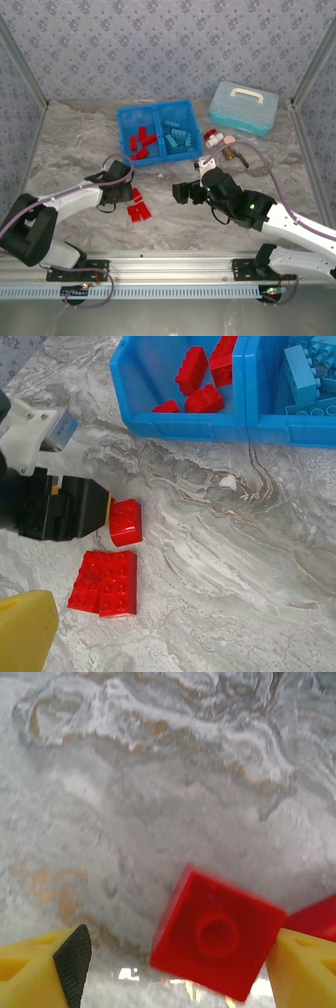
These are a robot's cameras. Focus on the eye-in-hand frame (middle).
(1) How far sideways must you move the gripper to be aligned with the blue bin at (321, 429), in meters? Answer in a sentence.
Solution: The sideways correction needed to align the end effector with the blue bin at (321, 429) is 0.12 meters right.
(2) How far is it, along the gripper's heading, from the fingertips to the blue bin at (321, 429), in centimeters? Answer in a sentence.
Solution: In the pointing direction, the distance still to close between the jaws and the blue bin at (321, 429) is 21 centimeters.
